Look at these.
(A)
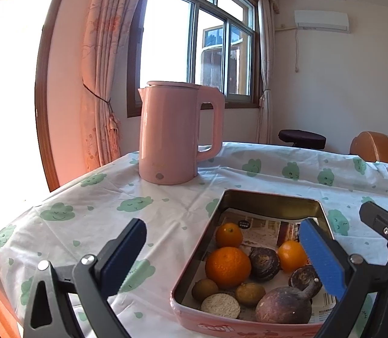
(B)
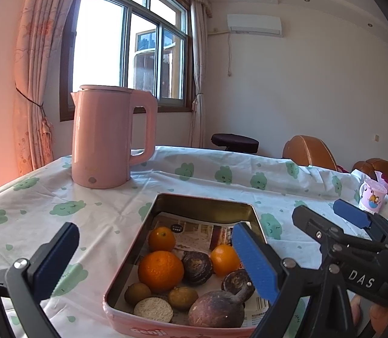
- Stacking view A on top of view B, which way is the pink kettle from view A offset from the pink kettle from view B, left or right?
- right
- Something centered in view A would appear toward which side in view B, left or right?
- left
